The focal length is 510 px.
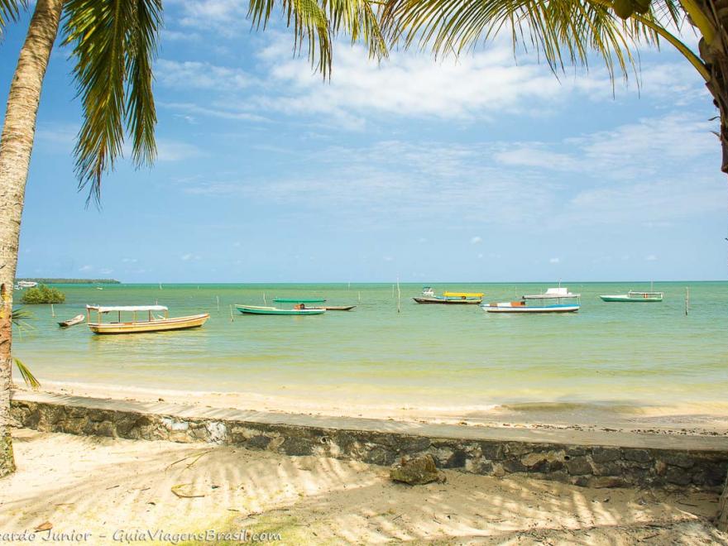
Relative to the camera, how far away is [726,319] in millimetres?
33635

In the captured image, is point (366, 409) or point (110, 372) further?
point (110, 372)

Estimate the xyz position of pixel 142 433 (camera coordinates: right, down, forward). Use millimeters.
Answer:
(-1873, 1357, 4331)

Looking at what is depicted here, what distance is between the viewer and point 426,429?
12.5 ft

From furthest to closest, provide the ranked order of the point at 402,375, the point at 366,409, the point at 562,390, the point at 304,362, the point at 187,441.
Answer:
the point at 304,362 > the point at 402,375 > the point at 562,390 > the point at 366,409 > the point at 187,441

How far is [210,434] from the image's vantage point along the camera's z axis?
4.15 m

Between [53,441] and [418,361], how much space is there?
1217 cm

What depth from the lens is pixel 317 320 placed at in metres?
35.4

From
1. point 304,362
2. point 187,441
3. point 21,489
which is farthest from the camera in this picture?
point 304,362

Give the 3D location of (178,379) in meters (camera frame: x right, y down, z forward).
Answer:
(-4.62, 2.65, 12.73)

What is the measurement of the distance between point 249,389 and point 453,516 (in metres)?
8.82

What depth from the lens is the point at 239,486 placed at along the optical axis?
344 cm

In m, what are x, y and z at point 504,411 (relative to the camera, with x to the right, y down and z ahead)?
(2.37, 2.35, 8.59)

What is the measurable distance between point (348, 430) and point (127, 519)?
4.96 ft

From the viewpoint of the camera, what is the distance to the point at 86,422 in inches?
178

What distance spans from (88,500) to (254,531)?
1208mm

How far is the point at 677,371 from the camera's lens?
1342 centimetres

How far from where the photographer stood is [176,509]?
312 centimetres

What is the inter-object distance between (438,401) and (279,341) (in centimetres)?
1350

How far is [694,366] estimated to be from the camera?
14142mm

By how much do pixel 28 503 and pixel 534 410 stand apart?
7.51m

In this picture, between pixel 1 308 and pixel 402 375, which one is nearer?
pixel 1 308

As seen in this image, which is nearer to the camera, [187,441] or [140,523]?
[140,523]
